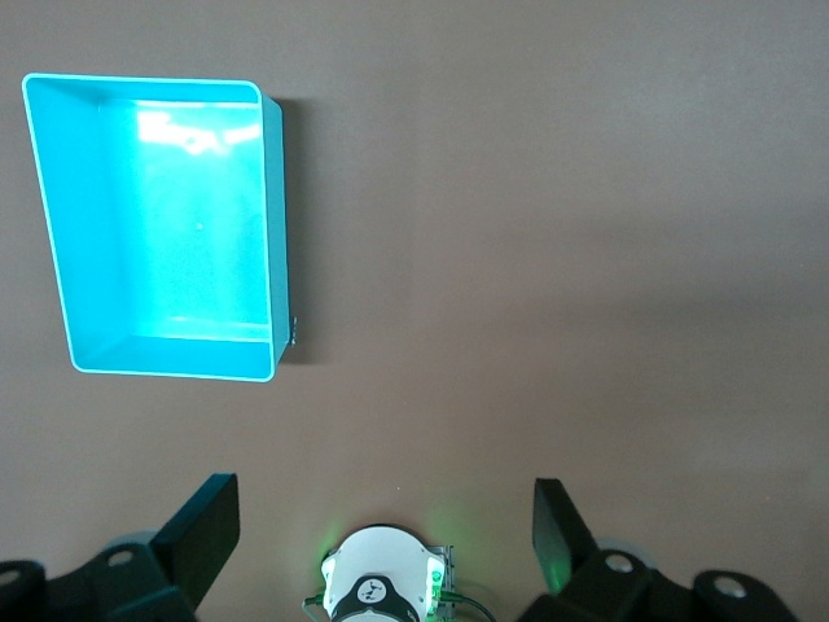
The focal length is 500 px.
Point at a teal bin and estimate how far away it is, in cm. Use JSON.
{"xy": [159, 169], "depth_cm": 61.3}
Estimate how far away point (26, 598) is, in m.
0.09
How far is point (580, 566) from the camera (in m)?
0.11
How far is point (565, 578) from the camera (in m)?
0.12
